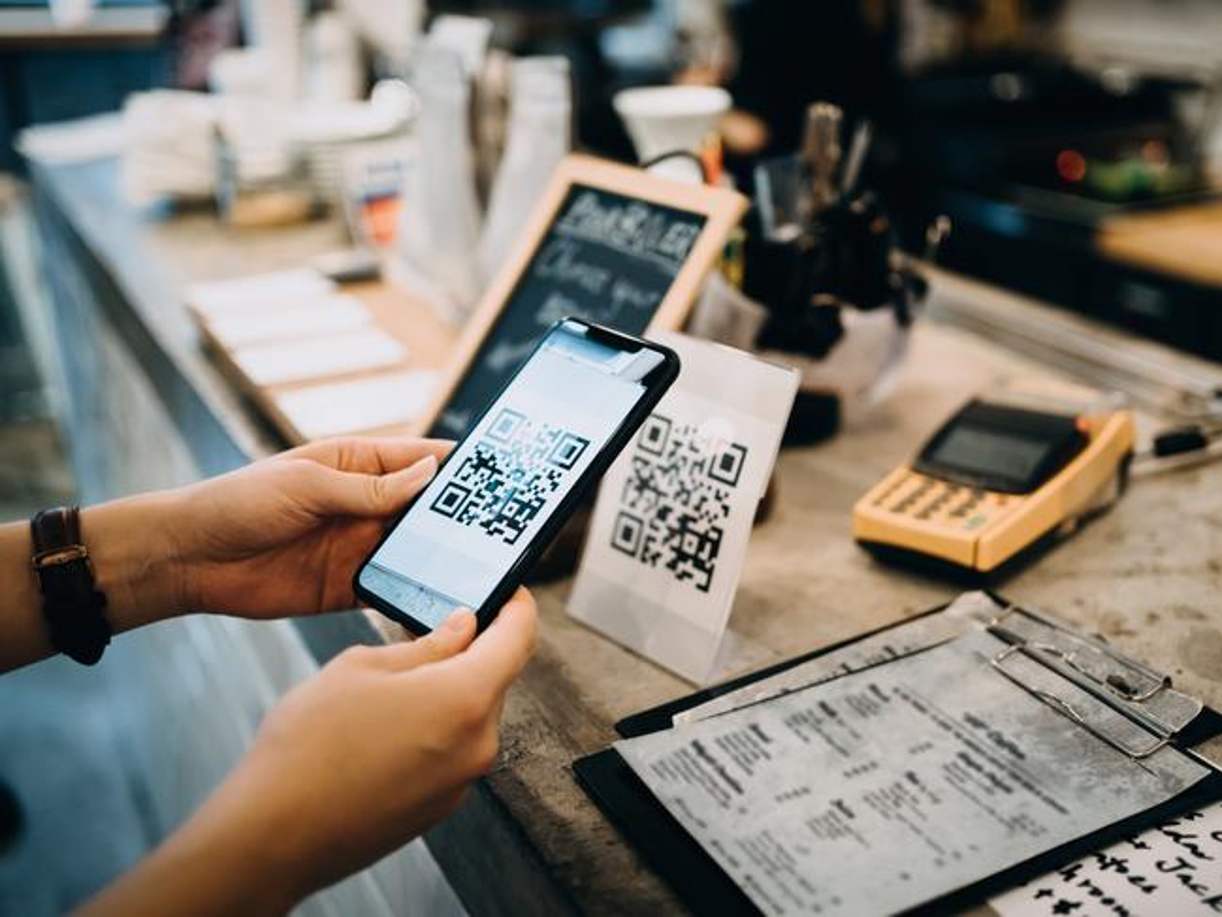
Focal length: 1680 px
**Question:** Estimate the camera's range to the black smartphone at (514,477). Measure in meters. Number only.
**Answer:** 0.729

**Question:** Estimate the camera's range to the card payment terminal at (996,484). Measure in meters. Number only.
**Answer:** 0.823

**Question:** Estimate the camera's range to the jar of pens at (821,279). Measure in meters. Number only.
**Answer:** 0.929

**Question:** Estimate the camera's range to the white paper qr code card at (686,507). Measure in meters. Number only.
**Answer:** 0.766

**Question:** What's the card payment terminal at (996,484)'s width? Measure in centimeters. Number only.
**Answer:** 7.7

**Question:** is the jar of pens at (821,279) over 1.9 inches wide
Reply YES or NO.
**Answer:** YES

